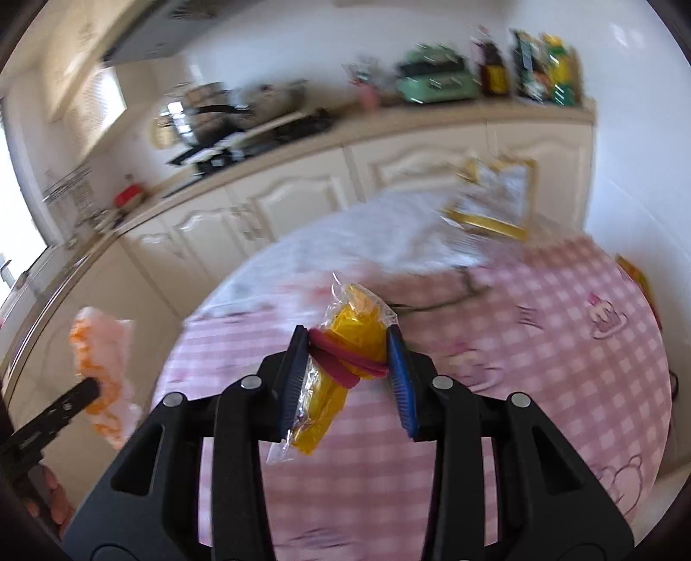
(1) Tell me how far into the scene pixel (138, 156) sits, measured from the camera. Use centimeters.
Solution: 126.5
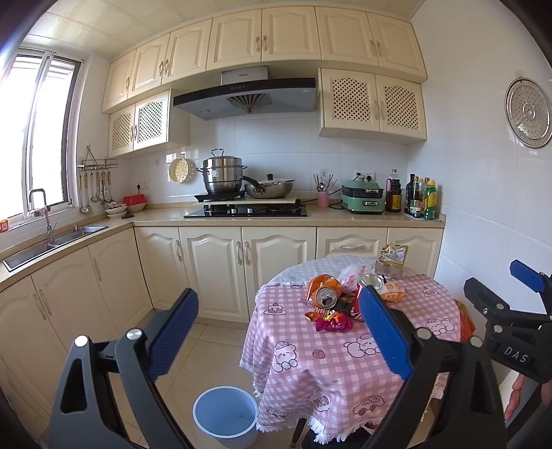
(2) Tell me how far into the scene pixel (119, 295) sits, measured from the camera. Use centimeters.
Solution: 103.8
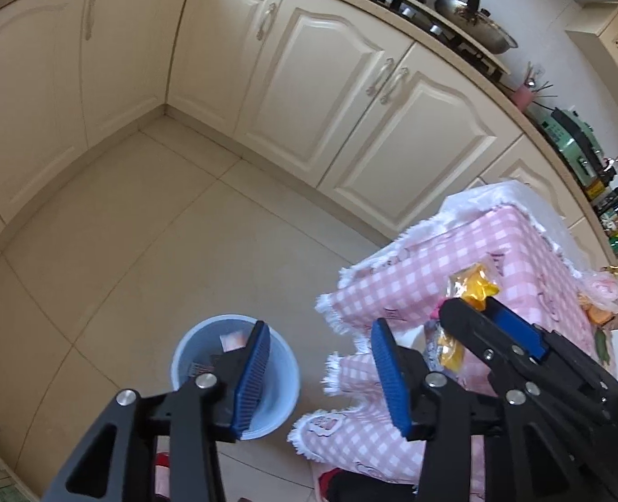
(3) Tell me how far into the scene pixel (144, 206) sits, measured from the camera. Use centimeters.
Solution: 82.8
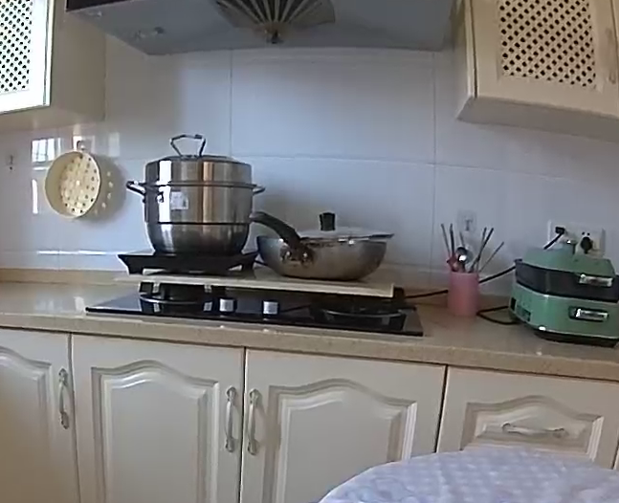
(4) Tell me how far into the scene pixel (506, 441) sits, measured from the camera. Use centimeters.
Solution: 108.4
